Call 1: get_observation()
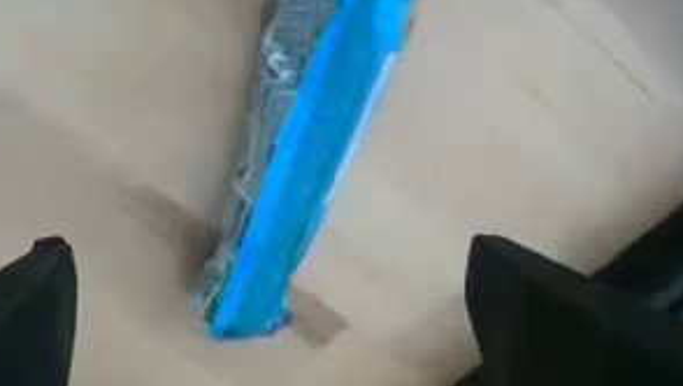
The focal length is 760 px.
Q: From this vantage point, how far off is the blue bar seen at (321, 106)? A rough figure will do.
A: 18 centimetres
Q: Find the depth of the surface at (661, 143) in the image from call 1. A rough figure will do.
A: 24 centimetres
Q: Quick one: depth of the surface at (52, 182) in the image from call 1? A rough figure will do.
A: 20 centimetres
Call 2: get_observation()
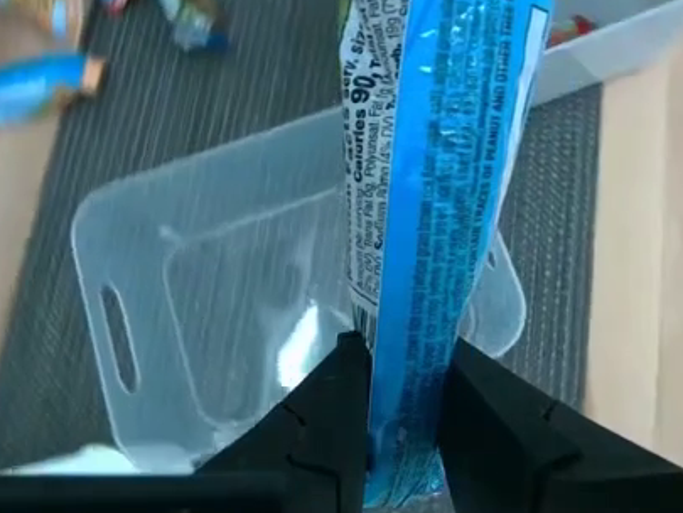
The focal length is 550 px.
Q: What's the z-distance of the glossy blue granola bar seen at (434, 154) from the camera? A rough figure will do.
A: 8 centimetres
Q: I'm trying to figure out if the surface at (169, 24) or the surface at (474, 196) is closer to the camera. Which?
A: The surface at (474, 196)
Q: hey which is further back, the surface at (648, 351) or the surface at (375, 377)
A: The surface at (648, 351)
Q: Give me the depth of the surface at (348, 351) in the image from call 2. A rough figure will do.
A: 9 centimetres
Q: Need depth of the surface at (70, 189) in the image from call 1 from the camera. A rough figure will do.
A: 21 centimetres
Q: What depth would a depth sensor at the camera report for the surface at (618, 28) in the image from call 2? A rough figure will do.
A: 27 centimetres
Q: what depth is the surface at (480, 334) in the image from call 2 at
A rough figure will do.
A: 27 centimetres
